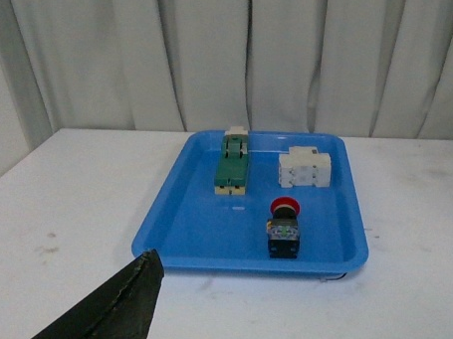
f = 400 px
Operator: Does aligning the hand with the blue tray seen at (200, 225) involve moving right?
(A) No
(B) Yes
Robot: A
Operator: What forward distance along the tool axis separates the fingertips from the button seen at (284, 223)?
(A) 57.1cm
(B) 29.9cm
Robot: B
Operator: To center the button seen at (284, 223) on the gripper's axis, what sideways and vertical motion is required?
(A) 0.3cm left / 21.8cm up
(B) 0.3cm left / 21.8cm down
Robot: B
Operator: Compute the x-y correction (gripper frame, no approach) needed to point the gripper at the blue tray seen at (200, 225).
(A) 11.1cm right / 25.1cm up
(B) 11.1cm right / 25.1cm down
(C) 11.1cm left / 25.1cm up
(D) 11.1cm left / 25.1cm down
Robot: D
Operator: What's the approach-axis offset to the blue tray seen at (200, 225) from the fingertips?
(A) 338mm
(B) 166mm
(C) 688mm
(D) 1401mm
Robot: A
